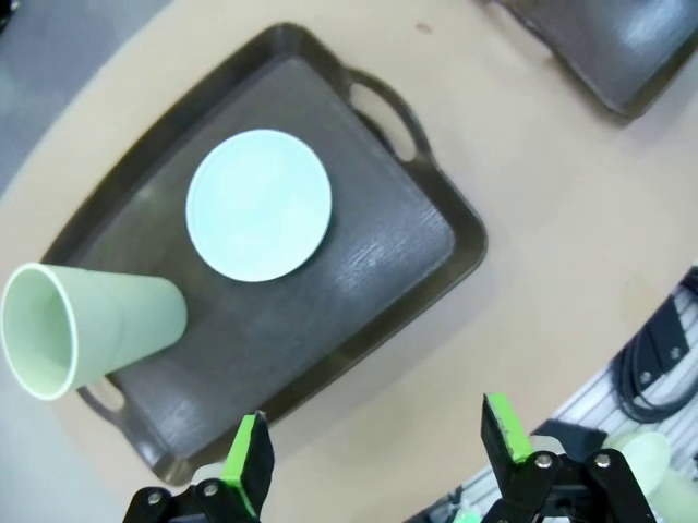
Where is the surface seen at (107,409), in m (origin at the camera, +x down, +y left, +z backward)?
(0.145, 0.247, -0.337)

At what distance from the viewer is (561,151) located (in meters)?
0.315

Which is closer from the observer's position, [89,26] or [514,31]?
[514,31]

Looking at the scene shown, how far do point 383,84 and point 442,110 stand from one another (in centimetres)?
6.3

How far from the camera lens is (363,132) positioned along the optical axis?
33.0 centimetres

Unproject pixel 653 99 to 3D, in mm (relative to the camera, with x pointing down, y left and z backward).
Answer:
(-161, -292, -275)

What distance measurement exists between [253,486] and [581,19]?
46.7 cm

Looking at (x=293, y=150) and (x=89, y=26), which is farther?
(x=89, y=26)

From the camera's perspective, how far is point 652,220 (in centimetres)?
30.5

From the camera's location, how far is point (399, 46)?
33.0 cm

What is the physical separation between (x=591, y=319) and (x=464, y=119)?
215mm

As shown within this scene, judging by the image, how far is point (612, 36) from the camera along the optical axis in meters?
0.300

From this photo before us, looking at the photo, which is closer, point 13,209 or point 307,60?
point 307,60

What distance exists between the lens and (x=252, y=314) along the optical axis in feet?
1.119

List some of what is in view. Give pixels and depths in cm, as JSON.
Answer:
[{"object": "pale green tumbler", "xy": [98, 327], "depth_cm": 21.0}]

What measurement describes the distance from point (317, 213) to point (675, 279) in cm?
35.4

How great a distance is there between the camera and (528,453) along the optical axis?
9.3 centimetres

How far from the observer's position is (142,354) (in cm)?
28.5
